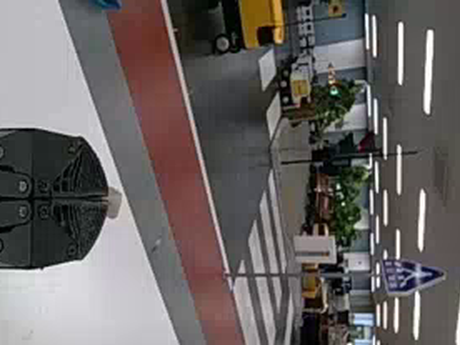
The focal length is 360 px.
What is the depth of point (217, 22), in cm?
416.9
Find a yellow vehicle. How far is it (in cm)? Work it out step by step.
Position in the image: (254, 17)
Edges: (225, 27), (284, 27)
Span in pixels = 284 - 225 = 59 px
Real span ≈ 63.1 cm
Distance from the camera = focal length · real span / span in pixels = 360 · 63.1 / 59 = 385.0 cm
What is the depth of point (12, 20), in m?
0.46
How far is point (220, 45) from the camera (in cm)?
383.8
